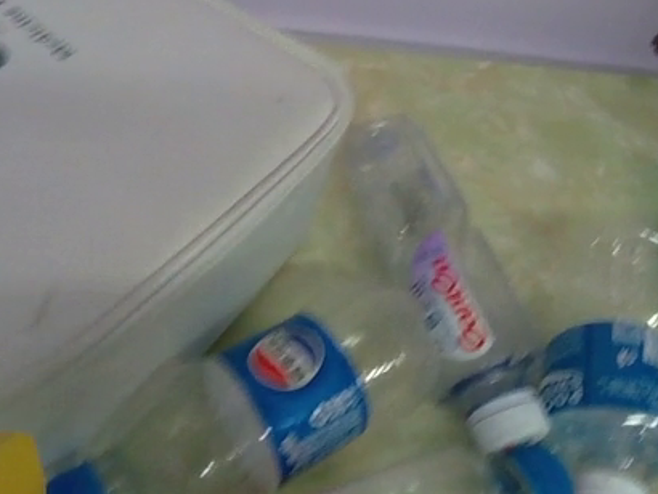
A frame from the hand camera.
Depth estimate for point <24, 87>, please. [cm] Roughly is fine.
24
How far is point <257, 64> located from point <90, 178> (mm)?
96
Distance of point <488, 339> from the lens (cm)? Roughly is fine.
27
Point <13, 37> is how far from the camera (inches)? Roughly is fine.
10
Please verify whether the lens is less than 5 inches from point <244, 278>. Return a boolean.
False
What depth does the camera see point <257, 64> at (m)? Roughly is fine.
0.28
